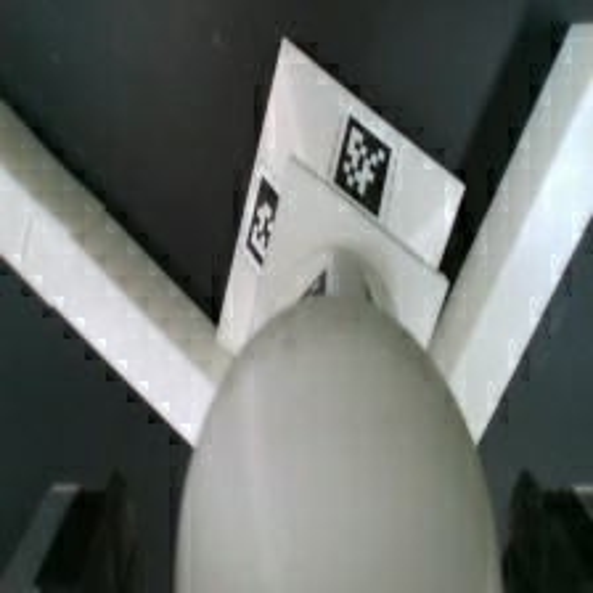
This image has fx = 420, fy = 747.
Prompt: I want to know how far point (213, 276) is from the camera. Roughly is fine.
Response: ~0.21 metres

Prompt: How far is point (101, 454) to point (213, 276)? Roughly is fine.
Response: ~0.09 metres

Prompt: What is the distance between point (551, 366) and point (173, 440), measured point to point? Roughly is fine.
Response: ~0.20 metres

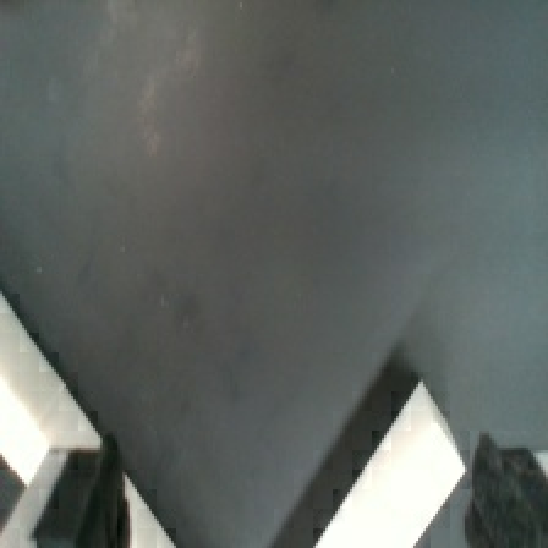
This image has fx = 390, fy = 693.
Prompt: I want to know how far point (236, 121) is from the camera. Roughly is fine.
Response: ~0.21 metres

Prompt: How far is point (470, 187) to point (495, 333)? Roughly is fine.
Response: ~0.05 metres

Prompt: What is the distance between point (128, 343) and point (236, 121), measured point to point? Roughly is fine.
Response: ~0.10 metres

